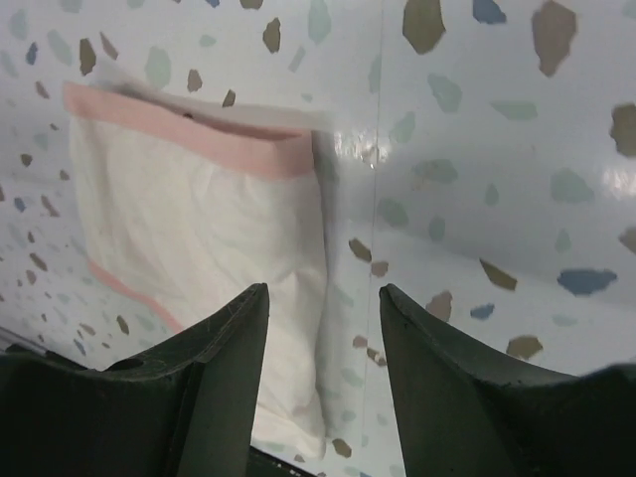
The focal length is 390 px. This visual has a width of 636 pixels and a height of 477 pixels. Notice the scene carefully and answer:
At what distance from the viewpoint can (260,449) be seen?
1.058ft

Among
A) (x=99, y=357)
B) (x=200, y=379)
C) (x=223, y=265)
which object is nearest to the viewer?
(x=200, y=379)

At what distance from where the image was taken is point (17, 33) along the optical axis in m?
0.219

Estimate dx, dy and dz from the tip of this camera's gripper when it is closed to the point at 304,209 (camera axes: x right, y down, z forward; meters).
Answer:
(-0.008, -0.034, 0.025)

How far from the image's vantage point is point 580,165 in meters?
0.132

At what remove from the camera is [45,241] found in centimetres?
31.8

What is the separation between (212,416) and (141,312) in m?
0.257

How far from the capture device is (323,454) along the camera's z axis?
261 mm

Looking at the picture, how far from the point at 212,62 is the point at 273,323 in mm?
128

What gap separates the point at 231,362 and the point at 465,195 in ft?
0.360

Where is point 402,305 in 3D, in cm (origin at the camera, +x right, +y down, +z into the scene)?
(2.3, 1.8, 11.8)

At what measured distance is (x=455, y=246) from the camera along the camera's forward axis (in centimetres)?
16.6

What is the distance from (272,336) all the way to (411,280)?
0.257 feet

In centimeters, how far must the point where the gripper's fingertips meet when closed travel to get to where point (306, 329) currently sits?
5.8

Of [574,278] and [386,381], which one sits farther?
[386,381]

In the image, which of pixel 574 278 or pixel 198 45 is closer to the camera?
pixel 574 278

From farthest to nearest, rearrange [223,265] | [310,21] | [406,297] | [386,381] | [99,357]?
[99,357]
[386,381]
[223,265]
[310,21]
[406,297]

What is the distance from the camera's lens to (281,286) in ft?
0.622

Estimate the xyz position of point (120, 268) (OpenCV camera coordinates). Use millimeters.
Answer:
(-133, 16, 252)

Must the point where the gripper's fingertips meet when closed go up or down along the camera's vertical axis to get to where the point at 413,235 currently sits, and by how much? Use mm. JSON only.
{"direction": "up", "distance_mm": 22}

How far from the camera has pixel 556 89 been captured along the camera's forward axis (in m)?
0.125

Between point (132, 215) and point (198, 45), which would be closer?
point (198, 45)

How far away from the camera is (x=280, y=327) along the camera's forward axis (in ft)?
0.659

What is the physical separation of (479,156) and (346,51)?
6.4 centimetres

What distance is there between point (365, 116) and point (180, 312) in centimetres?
18.6

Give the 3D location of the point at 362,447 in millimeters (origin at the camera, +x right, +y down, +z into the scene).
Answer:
(24, 136, 261)

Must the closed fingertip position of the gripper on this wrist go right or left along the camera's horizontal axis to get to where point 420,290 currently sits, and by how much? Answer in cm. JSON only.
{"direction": "right", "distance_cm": 4.6}
